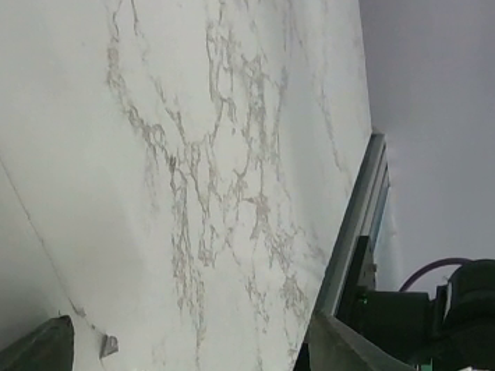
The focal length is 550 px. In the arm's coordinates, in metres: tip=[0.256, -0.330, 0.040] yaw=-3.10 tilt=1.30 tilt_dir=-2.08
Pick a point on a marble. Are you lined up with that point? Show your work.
Marble: pixel (117, 116)
Where the gripper would land if lowered straight down: (90, 328)
Gap right in the image ~ 0.009 m
Gap up in the image ~ 0.069 m
Image right, in the arm's axes = (cos(yaw), sin(yaw)) = (cos(-3.10), sin(-3.10)) = (-0.999, -0.042)
Image up, in the arm's axes = (-sin(yaw), cos(yaw)) = (0.042, -0.999)
Move = gap right * image right + gap up * image up = 0.009 * (-0.999, -0.042) + 0.069 * (0.042, -0.999) = (-0.006, -0.069) m
Target = tip + move = (0.256, -0.330) + (-0.006, -0.069) = (0.250, -0.399) m
Distance to move = sqrt((-0.006)**2 + (-0.069)**2) = 0.069 m
Lined up (within 0.02 m)? 0.069 >= 0.02, so no
